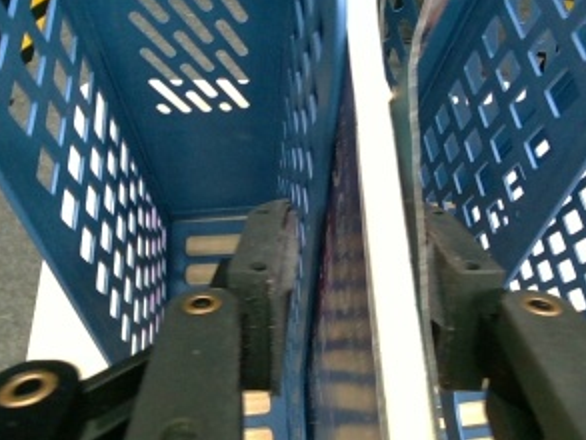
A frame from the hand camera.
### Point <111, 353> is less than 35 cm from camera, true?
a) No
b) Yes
b

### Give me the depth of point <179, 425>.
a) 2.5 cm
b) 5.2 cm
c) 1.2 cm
b

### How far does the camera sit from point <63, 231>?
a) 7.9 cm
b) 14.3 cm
b

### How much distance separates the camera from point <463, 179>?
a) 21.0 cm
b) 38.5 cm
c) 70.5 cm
a

